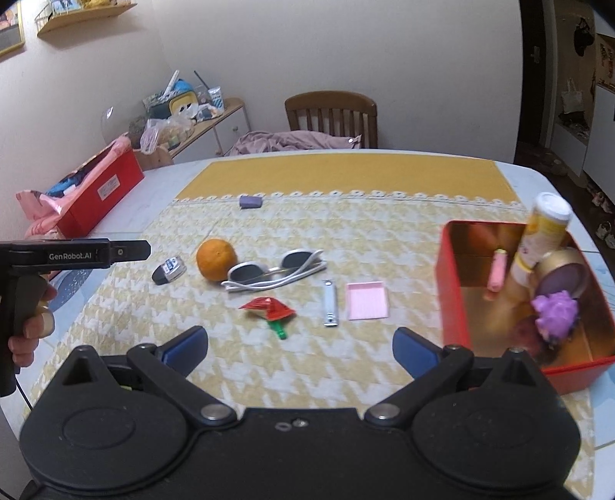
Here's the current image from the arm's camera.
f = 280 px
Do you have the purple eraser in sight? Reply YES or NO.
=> YES
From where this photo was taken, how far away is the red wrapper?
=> approximately 29.7 centimetres
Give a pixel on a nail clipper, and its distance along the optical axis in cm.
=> 330,302, 30.7 centimetres
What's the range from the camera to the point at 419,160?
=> approximately 51.8 centimetres
